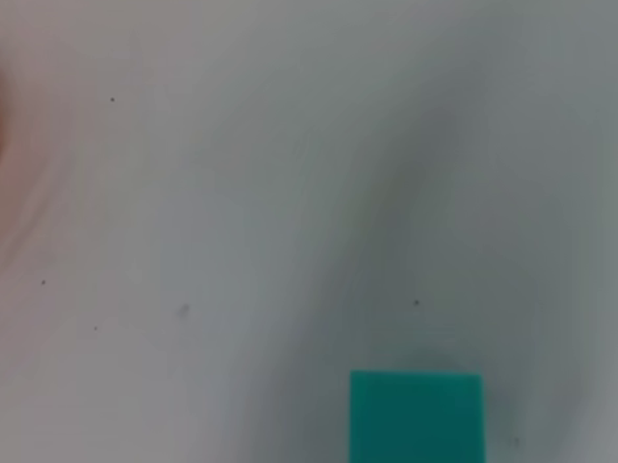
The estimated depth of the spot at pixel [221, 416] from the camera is 0.315 metres.
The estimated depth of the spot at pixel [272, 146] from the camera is 0.322 metres.
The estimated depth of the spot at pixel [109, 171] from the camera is 0.324 metres.
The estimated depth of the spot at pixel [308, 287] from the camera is 0.317 metres.
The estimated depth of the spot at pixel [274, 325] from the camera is 0.316 metres.
